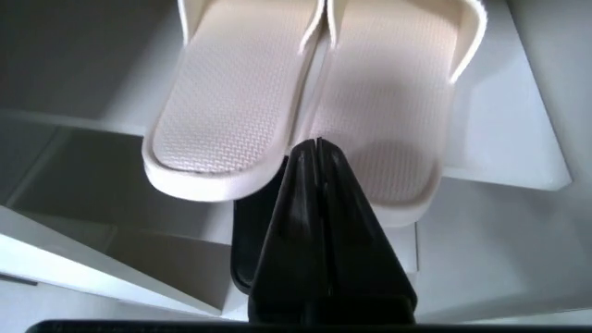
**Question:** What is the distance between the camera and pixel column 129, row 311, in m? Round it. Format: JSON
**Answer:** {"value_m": 0.65}

